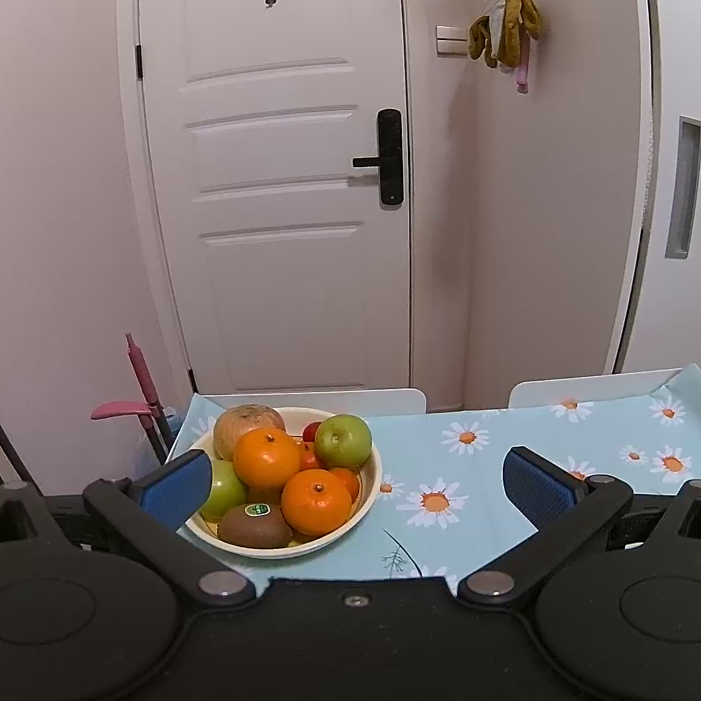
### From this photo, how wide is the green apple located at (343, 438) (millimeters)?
53

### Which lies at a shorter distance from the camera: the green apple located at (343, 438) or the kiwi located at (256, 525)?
kiwi

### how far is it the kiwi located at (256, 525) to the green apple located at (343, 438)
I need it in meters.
0.116

